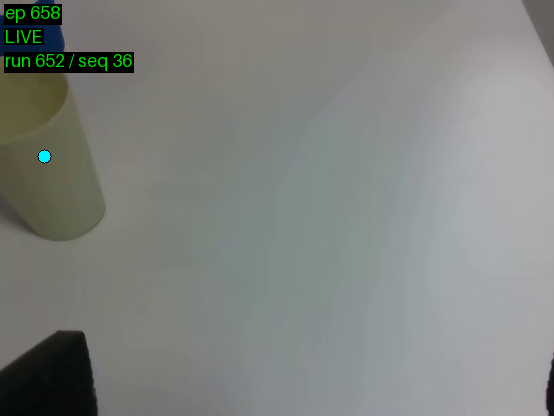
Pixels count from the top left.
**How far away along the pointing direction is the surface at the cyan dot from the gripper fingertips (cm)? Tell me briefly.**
Close to 22.0 cm.

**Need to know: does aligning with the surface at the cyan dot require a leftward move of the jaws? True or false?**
True

